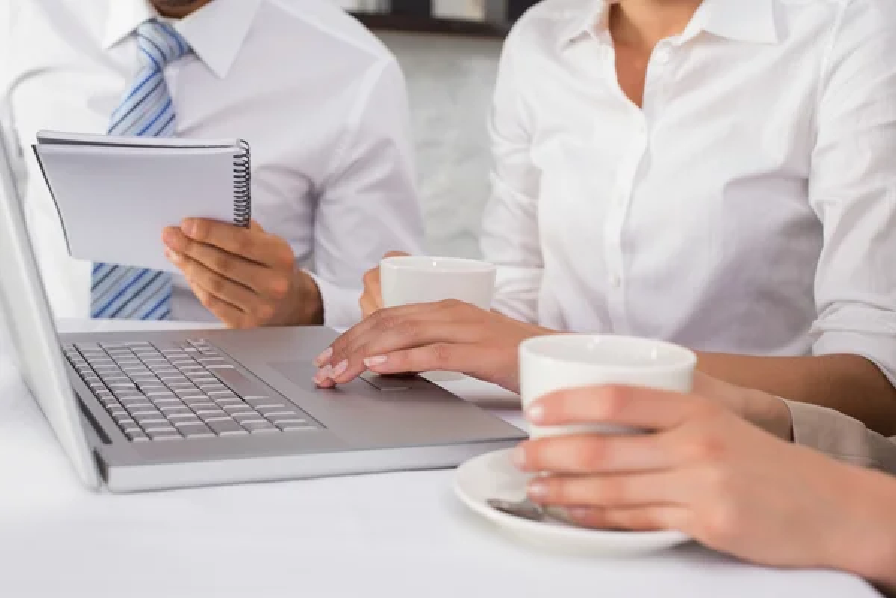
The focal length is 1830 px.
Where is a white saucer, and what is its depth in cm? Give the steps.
Pixel: (547, 531)
Edge pixels: (454, 477), (681, 543)
Size in the image = sqrt((681 - 454)^2 + (543 - 477)^2) = 236 px
True size: about 14.9 cm
Distance = focal length * true size / size in the image = 1830 * 14.9 / 236 = 115.5 cm
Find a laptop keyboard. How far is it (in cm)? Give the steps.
Pixel: (179, 392)
Edge pixels: (69, 362), (317, 425)
Size in the image = sqrt((317 - 69)^2 + (425 - 362)^2) = 256 px
True size: about 19.6 cm
Distance = focal length * true size / size in the image = 1830 * 19.6 / 256 = 140.1 cm
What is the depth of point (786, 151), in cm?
179.6
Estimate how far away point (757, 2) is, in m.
1.833
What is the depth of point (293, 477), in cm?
126.0
